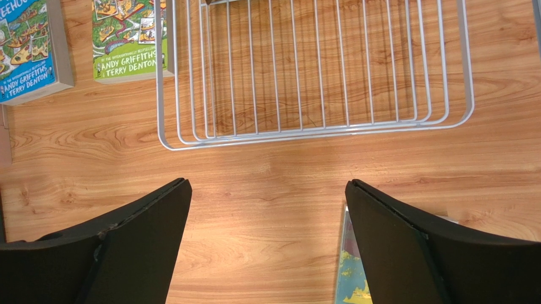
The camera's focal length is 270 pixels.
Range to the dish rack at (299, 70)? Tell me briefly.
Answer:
15in.
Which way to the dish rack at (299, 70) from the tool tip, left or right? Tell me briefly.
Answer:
Right, that's it.
